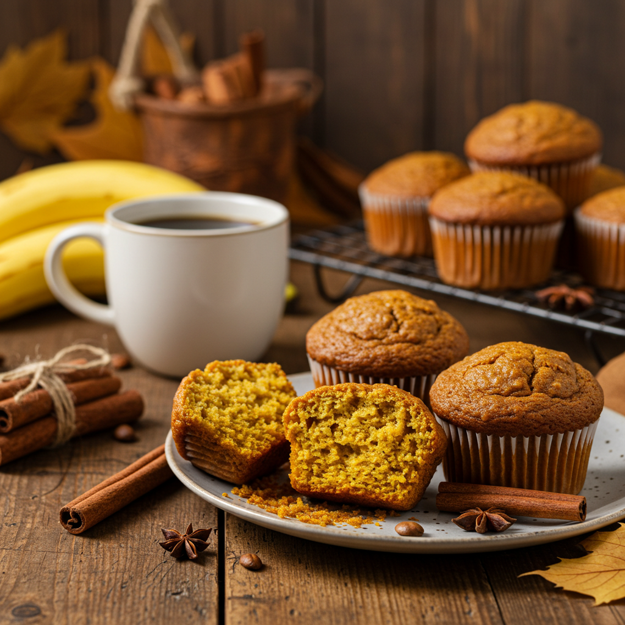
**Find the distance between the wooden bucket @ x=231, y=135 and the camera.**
The wooden bucket @ x=231, y=135 sits about 34.0 inches away.

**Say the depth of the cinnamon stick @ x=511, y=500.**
I'd estimate 19.1 inches.

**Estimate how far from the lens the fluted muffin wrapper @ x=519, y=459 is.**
19.9 inches, roughly.

